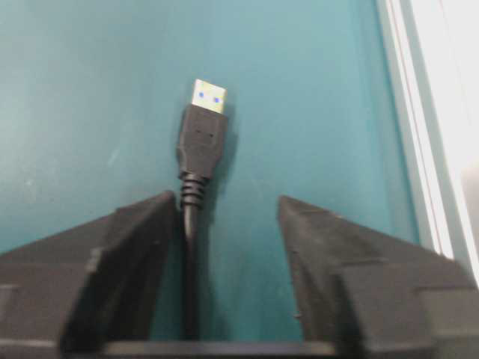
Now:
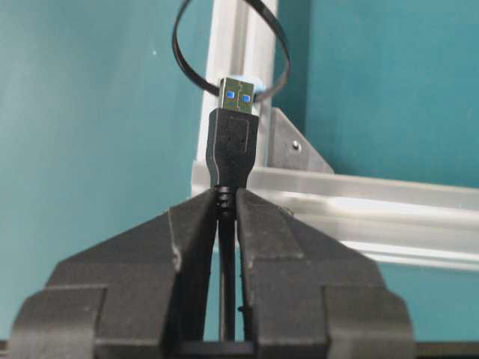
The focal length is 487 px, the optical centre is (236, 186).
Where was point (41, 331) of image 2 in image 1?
on the gripper
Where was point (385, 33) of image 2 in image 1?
out of view
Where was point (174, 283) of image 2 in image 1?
on the gripper
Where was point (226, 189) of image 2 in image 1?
moved
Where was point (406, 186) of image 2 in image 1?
out of view
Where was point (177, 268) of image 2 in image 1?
on the gripper
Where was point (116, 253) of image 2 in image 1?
on the gripper
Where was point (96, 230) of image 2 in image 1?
out of view
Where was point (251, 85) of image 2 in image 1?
moved
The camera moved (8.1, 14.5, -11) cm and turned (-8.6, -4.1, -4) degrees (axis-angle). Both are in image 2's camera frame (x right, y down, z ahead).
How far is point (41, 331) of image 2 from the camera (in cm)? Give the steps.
Same point in image 1: it moves with the camera, so can't triangulate
Depth ≈ 7.3 cm
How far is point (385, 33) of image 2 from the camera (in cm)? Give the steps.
Same point in image 1: out of view, so can't triangulate
Depth ≈ 26.9 cm
